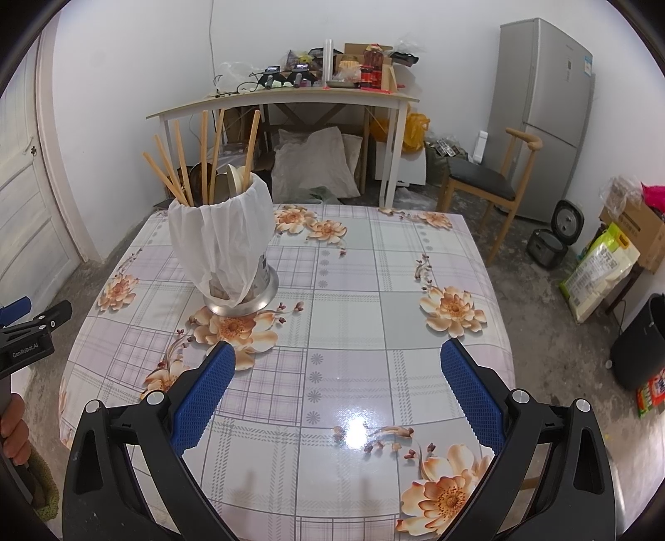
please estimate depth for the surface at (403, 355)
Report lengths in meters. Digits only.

0.300

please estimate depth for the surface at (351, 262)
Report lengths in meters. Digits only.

0.424

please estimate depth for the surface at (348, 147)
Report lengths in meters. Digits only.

1.419

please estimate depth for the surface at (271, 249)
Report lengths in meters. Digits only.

0.439

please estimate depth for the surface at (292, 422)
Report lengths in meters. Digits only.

0.232

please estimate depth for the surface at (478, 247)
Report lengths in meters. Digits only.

1.316

